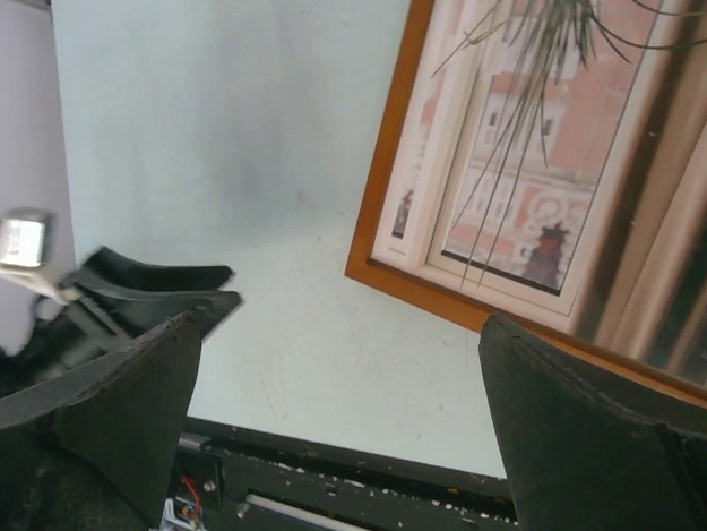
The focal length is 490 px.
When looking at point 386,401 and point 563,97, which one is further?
point 386,401

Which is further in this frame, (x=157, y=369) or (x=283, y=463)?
(x=283, y=463)

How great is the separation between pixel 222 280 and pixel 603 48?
0.365 m

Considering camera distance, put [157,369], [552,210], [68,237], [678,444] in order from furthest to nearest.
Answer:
1. [68,237]
2. [552,210]
3. [157,369]
4. [678,444]

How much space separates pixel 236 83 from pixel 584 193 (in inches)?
15.55

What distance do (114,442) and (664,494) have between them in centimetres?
9.1

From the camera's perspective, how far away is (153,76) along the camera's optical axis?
647mm

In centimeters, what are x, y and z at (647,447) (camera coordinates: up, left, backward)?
(-2.5, -4.1, -6.8)

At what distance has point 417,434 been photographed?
458 mm

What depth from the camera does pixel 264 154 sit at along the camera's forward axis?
21.32 inches

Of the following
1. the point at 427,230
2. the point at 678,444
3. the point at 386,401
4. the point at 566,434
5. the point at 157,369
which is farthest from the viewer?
the point at 386,401

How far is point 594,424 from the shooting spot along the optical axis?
3.23 inches

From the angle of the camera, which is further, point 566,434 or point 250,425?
point 250,425

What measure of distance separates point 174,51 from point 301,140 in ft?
0.825

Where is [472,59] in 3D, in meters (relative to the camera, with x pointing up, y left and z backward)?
(0.170, -0.098, -0.403)

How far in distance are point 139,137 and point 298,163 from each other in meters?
0.298

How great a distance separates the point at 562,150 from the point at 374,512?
38.1cm

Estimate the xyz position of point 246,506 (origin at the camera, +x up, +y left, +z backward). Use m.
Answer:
(-0.298, 0.133, -0.596)

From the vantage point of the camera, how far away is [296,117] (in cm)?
51.1

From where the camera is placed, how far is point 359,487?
1.631 ft

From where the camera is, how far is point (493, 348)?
135 millimetres

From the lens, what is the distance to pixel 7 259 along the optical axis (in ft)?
1.149

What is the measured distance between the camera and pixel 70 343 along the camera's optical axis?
1.195 ft
